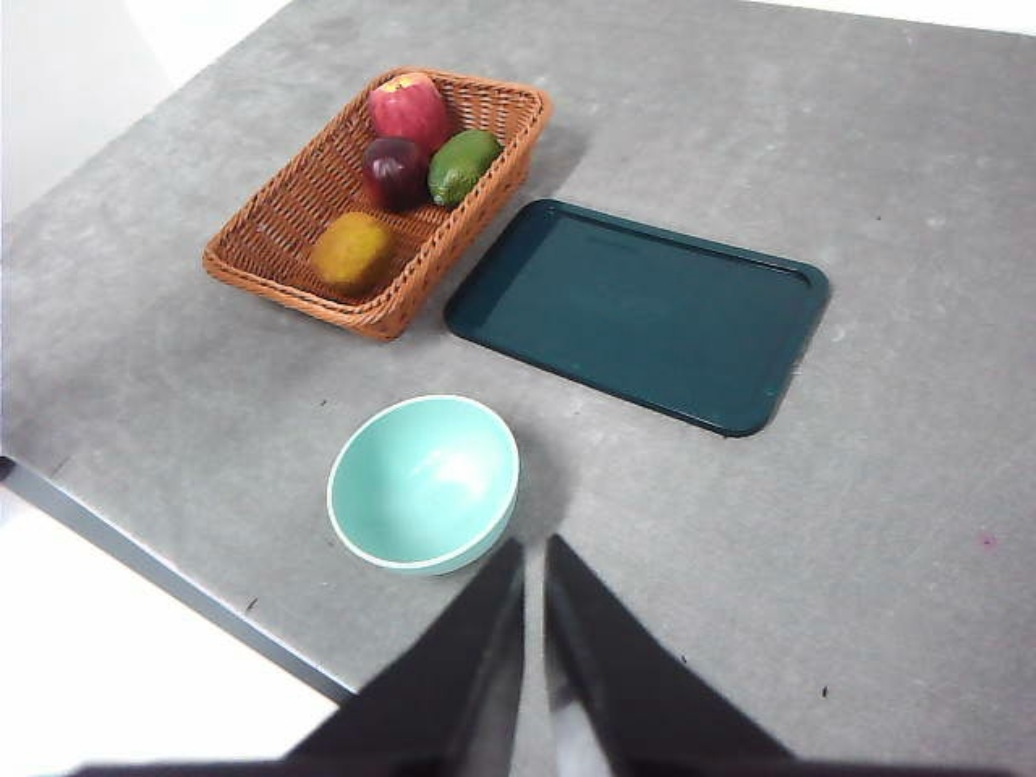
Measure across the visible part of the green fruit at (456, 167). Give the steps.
Physical size: about 7.4 cm
Edges: (430, 194), (491, 134)
Apparent size = sqrt((491 - 430)^2 + (194 - 134)^2) = 86 px
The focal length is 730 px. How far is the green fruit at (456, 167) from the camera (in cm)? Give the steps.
Depth = focal length * physical size / apparent size = 730 * 7.4 / 86 = 62.8 cm
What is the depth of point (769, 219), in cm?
59.9
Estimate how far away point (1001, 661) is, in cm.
38.4
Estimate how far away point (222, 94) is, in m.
0.852
